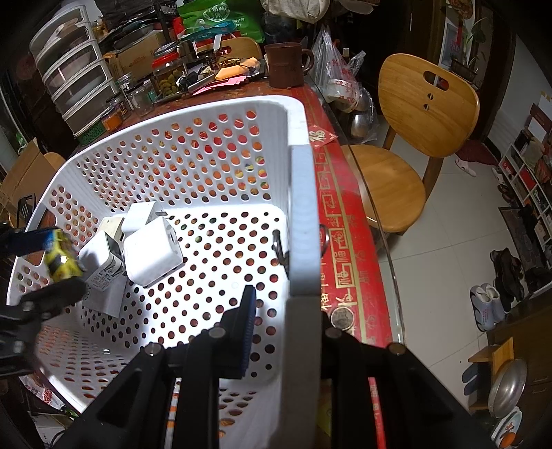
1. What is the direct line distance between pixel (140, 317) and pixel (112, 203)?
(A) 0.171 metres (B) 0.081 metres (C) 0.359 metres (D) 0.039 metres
(A) 0.171 metres
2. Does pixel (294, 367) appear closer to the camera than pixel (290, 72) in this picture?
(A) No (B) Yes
(B) Yes
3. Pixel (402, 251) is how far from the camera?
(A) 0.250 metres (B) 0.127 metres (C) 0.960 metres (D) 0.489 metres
(C) 0.960 metres
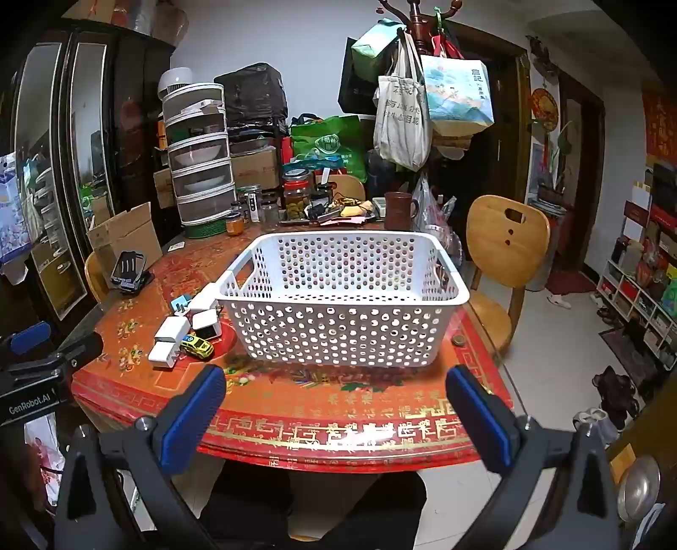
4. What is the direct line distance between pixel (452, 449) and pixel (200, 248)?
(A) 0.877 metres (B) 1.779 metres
(A) 0.877 metres
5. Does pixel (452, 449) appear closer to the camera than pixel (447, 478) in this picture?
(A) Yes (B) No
(A) Yes
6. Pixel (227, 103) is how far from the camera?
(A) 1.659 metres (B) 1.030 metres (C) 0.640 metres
(B) 1.030 metres
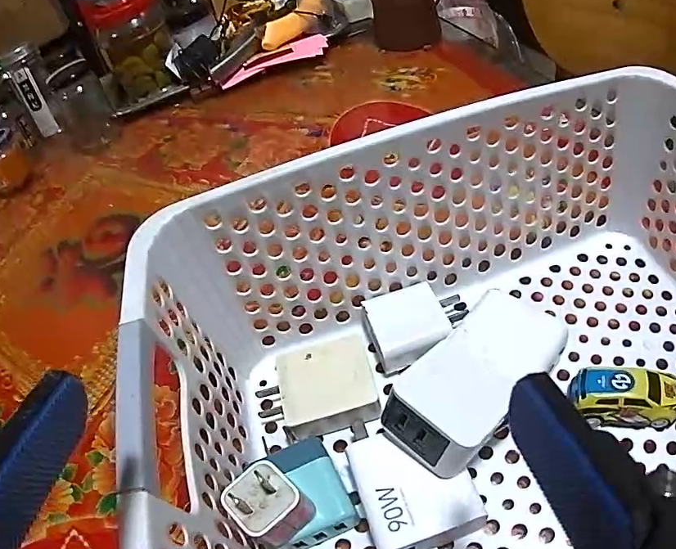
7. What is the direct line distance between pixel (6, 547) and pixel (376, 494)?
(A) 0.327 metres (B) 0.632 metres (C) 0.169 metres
(C) 0.169 metres
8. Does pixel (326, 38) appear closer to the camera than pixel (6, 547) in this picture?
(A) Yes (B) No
(B) No
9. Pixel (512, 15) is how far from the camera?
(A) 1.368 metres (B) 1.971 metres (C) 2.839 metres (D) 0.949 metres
(D) 0.949 metres
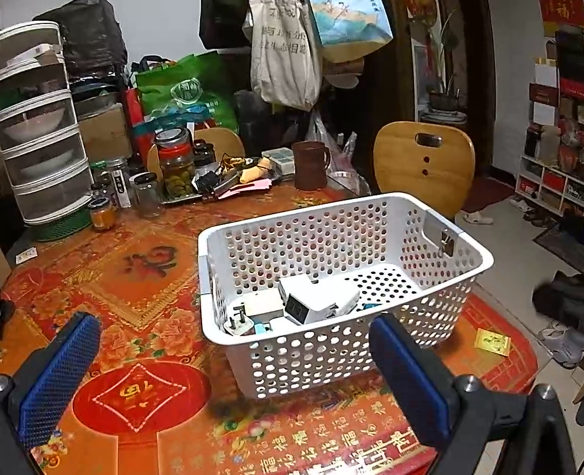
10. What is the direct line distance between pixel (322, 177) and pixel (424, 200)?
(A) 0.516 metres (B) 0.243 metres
(A) 0.516 metres
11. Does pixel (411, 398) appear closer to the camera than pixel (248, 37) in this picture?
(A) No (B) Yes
(B) Yes
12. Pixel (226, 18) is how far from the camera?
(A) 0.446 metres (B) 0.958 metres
(B) 0.958 metres
